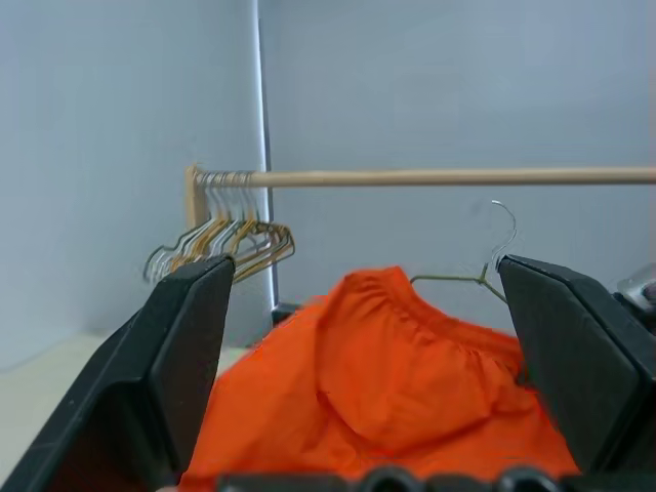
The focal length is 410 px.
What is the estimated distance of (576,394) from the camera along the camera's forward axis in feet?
0.243

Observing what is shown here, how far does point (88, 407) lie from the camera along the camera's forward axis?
5.8 cm

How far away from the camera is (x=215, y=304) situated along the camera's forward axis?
0.289 ft

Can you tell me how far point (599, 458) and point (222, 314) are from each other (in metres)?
0.078

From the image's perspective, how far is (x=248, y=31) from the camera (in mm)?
1056

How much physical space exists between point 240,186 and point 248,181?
0.021 meters

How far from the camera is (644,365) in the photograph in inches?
2.40

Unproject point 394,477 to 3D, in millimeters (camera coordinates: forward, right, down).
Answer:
(51, 8, 30)

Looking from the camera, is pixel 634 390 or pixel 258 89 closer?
pixel 634 390

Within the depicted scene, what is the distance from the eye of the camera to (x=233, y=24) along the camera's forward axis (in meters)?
0.999

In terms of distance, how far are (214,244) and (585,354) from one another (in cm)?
74.5

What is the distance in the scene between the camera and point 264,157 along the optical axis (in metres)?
1.212

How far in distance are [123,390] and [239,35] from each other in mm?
1133

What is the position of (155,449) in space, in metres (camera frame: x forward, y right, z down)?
(0.066, -0.029, 0.034)

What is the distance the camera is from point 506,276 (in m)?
0.105

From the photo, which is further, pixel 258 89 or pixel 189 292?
pixel 258 89

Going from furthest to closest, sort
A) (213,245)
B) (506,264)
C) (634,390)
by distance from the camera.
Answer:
(213,245) → (506,264) → (634,390)

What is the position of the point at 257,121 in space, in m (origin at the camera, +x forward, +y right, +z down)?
(1.166, -0.205, -0.361)

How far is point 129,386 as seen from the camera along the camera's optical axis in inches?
2.41

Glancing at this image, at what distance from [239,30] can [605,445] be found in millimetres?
1153

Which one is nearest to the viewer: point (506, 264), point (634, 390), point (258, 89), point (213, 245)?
point (634, 390)
